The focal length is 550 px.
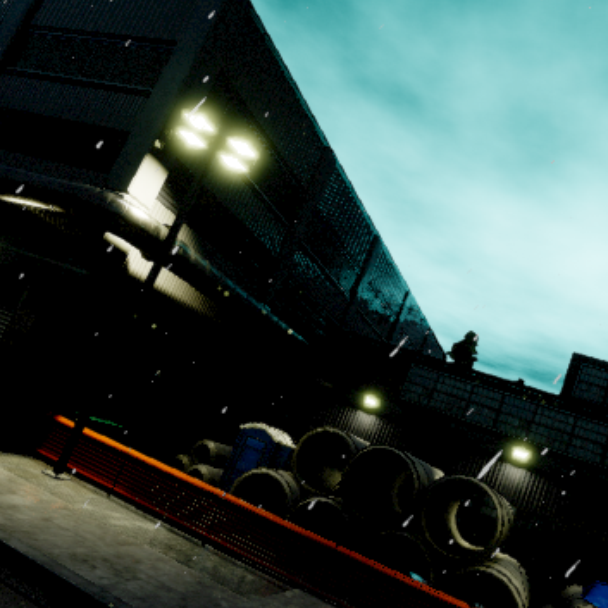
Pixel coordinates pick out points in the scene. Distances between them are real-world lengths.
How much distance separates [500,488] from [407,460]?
7408 millimetres

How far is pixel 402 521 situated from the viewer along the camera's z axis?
12.7 metres

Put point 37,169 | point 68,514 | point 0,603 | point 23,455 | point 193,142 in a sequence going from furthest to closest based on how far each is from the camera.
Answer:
1. point 37,169
2. point 193,142
3. point 23,455
4. point 68,514
5. point 0,603

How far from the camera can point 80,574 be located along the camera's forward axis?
8.28 metres

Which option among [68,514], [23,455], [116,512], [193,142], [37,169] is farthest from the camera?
[37,169]

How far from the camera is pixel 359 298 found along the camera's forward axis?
1240 inches

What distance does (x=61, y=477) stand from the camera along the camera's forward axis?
562 inches

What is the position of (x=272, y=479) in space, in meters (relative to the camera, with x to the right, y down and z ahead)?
(-0.84, 5.50, 16.87)

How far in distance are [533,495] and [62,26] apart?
2278 centimetres

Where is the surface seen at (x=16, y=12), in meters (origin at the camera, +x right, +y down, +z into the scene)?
(-9.69, -9.94, 22.09)

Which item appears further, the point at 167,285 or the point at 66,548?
the point at 167,285

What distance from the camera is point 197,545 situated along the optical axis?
41.3 ft

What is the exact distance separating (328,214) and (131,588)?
808 inches

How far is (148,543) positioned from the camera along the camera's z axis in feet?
37.6

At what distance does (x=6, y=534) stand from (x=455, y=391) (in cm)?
1558

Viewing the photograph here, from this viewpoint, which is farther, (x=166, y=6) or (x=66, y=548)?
(x=166, y=6)

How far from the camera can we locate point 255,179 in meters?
21.8

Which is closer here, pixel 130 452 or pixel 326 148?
pixel 130 452

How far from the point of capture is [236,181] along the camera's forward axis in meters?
20.7

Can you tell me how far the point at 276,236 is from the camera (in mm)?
23572

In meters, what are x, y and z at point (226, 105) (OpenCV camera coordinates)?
(-2.33, -6.42, 19.62)

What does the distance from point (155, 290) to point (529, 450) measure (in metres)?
13.9

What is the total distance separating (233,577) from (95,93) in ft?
50.2
